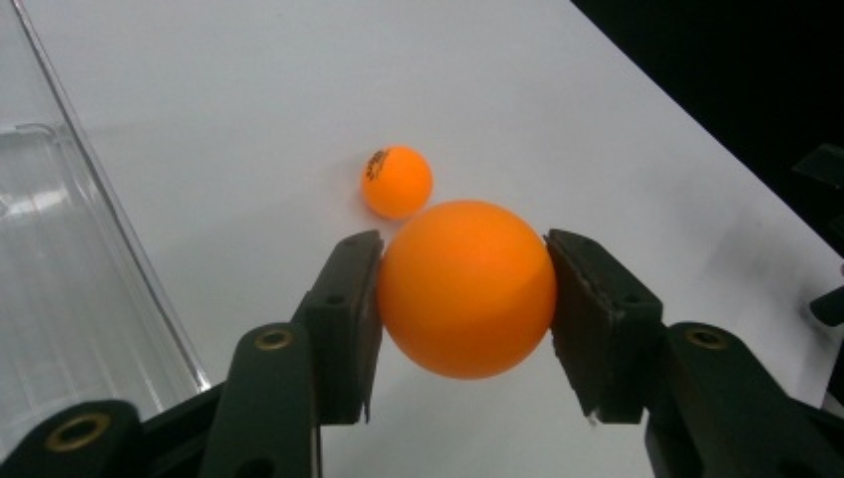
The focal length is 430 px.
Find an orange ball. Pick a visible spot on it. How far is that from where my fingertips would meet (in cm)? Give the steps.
Where the fingertips would meet: at (458, 268), depth ≈ 11.4 cm
Orange ball: at (466, 281), depth ≈ 7.9 cm
Ahead = object depth − fingertip depth = 7.9 − 11.4 = -3.5 cm
Right of the fingertips ≈ -0.1 cm
Down from the fingertips ≈ 0.0 cm
Straight-line distance = √(ahead² + right² + down²) = √((-3.5)² + (-0.1)² + 0.0²) = 3.5 cm
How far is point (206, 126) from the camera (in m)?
0.238
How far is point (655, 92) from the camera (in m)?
0.499
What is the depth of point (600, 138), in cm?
39.4
